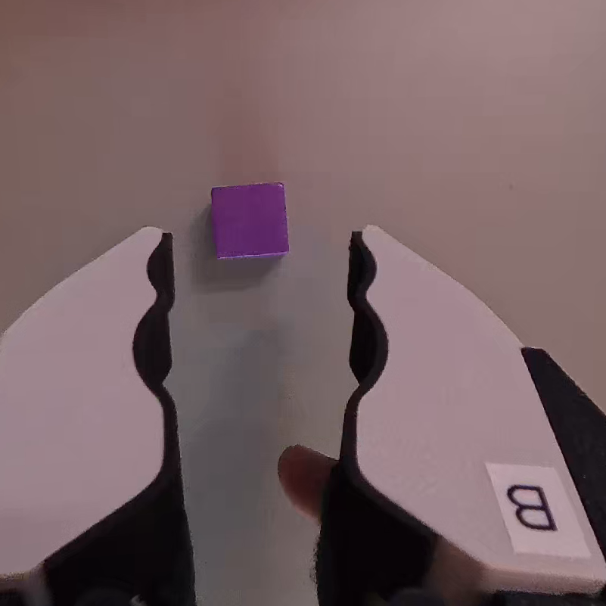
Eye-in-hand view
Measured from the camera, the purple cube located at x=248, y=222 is 16.8 centimetres away.
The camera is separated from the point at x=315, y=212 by 19.0 centimetres.
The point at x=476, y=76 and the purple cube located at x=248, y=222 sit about 8.7 centimetres from each other.
